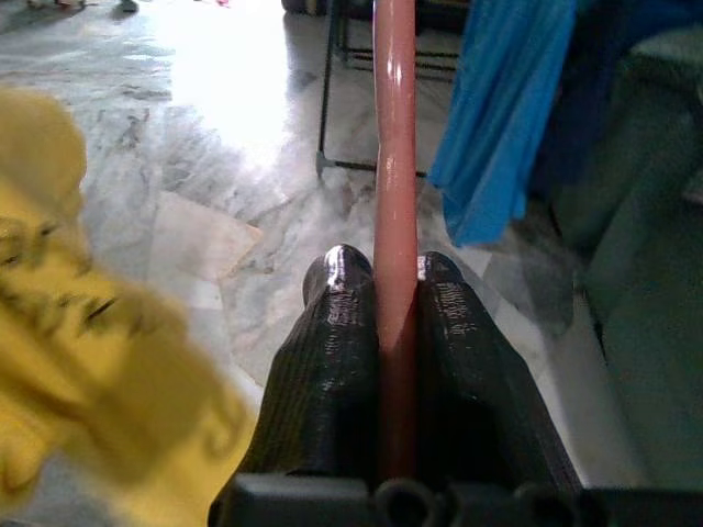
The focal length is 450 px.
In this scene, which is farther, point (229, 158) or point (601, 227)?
point (229, 158)

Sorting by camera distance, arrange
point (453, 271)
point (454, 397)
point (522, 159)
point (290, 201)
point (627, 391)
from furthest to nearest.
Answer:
1. point (290, 201)
2. point (627, 391)
3. point (522, 159)
4. point (453, 271)
5. point (454, 397)

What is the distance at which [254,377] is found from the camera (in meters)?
0.866

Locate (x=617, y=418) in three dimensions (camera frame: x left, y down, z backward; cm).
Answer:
(-52.4, 32.1, -87.9)

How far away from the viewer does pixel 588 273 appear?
1032 millimetres

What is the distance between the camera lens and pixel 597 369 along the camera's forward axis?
945 millimetres

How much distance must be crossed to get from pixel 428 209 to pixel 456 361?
1.207 m

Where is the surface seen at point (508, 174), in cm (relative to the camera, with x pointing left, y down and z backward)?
(-24.4, -13.0, -70.2)

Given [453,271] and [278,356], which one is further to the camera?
[453,271]

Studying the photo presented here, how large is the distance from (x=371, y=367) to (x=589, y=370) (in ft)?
3.398

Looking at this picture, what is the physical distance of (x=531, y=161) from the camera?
67.3cm

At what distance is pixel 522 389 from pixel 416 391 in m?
0.017

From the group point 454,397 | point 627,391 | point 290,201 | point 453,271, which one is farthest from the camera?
point 290,201

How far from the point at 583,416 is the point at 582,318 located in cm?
24.3

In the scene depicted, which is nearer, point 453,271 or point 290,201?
point 453,271

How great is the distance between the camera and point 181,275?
1010mm

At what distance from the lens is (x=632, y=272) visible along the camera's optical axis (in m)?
0.848

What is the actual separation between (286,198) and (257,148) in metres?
0.248

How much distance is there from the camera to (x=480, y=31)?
0.740 meters

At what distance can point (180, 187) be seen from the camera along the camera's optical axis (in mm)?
1214

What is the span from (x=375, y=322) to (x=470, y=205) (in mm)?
745

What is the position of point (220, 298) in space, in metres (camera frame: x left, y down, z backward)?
(0.291, 0.090, -0.979)

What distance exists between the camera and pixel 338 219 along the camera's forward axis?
3.893ft
